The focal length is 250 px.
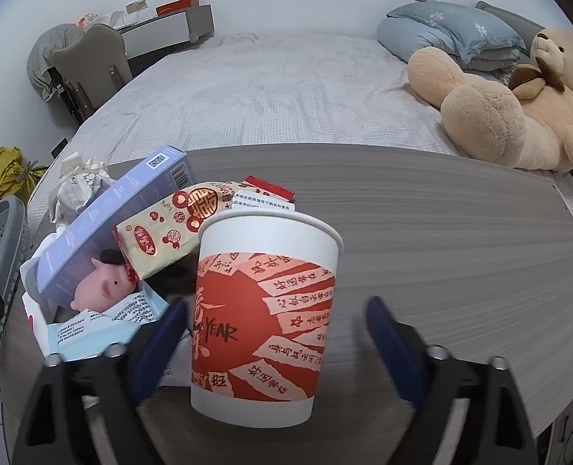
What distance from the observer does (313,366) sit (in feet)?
0.274

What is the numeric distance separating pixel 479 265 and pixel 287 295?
17.0 centimetres

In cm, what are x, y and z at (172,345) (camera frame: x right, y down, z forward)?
(-4.9, 4.9, 8.9)

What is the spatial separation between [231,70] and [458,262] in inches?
32.15

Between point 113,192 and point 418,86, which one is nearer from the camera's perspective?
point 113,192

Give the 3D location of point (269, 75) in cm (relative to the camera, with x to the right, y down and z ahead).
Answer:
(-4.5, -46.0, 61.2)

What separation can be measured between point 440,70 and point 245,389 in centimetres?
74.2

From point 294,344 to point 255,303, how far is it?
0.80 inches

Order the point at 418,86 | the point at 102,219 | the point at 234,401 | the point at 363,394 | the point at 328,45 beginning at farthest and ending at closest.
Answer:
1. the point at 328,45
2. the point at 418,86
3. the point at 102,219
4. the point at 363,394
5. the point at 234,401

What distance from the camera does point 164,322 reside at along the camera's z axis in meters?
0.088

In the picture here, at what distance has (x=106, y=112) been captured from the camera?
0.580 meters

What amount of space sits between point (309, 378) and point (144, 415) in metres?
0.110

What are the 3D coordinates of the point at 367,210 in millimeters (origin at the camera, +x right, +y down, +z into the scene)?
(64, -17, 184)

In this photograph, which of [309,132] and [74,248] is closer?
[74,248]

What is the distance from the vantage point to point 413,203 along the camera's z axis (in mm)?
189

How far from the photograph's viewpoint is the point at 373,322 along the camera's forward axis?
0.349 ft

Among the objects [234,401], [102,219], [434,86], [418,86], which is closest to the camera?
[234,401]

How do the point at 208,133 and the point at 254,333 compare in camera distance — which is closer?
the point at 254,333

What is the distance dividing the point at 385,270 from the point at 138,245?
15.6 cm

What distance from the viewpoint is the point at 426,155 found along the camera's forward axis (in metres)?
0.230

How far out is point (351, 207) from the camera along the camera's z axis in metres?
0.186

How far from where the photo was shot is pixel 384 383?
0.113 m

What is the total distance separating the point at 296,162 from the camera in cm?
21.7
